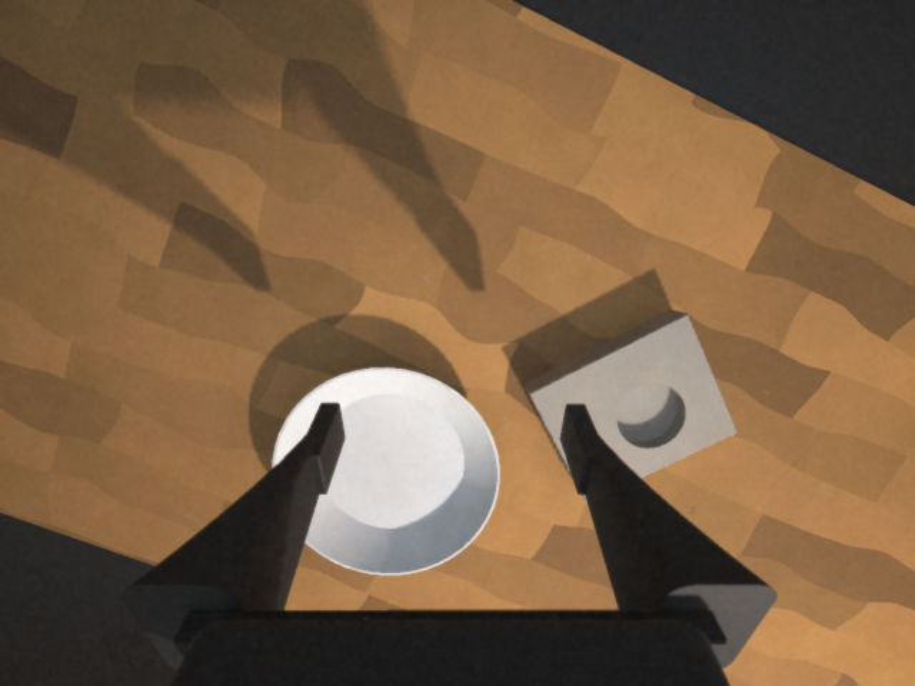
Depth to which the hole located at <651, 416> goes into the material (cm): 0.7
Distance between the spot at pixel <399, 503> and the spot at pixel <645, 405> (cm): 11.8
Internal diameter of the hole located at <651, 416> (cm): 2.9
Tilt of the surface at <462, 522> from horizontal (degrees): 41
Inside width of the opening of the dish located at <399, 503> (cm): 9.3
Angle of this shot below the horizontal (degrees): 78
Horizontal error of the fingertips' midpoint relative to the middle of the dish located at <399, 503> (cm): 4.5
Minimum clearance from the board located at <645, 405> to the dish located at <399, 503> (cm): 2.1
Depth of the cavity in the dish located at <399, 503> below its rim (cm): 1.2
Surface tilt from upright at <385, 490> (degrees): 90
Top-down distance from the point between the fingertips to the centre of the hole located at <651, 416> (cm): 8.3
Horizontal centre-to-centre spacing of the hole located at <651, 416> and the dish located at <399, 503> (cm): 11.3
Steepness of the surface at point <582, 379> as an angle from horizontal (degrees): 0
